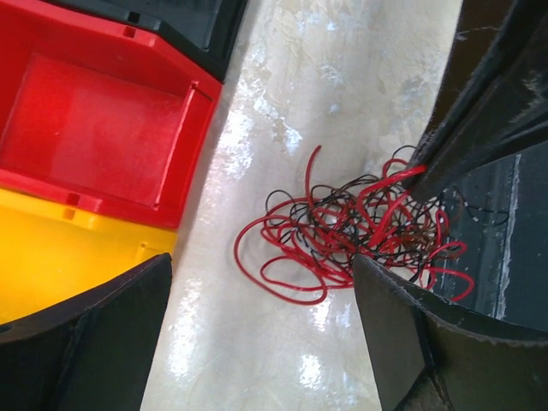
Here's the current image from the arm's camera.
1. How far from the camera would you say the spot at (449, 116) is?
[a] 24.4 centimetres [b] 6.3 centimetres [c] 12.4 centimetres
[c]
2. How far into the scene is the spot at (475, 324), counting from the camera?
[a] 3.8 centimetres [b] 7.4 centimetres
[b]
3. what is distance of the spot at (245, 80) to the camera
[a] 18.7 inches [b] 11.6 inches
[b]
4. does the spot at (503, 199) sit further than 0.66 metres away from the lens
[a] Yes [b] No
[b]
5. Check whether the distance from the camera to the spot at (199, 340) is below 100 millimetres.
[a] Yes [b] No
[b]
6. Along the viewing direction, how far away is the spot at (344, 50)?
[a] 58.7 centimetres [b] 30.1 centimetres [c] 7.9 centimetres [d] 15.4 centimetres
[b]
